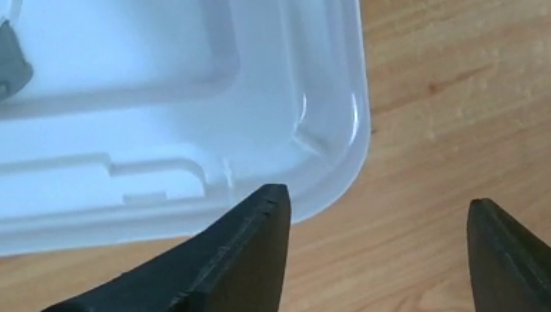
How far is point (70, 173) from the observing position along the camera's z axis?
201 mm

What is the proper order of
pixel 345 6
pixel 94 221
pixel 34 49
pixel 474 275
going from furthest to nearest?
1. pixel 94 221
2. pixel 34 49
3. pixel 345 6
4. pixel 474 275

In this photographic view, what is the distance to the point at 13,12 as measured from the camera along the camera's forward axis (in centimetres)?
18.0

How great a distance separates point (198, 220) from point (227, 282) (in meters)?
0.111

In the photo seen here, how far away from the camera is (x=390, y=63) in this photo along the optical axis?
7.20 inches

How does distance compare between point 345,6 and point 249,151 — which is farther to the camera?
point 249,151

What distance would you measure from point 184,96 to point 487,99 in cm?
9.2

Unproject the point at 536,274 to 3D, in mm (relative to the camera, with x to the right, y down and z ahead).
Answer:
(40, 18, 90)

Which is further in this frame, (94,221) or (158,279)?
(94,221)

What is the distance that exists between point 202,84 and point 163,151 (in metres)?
0.025

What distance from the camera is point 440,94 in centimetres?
18.6

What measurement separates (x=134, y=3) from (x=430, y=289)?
0.461 feet

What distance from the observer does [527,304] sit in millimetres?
83

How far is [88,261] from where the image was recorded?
0.737 ft

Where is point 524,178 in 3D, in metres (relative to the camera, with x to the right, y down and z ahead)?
(0.084, 0.008, 0.198)

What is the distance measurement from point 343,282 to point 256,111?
7.7 cm

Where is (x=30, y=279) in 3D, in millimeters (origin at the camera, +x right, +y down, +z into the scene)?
(-83, 42, 230)

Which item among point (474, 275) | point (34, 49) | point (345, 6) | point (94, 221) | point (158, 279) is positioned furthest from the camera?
point (94, 221)

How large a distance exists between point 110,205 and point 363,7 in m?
0.101

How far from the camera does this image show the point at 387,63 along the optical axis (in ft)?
0.600

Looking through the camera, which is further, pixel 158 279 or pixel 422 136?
pixel 422 136

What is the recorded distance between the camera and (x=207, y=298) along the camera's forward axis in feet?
0.282

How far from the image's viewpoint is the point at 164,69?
0.606 feet
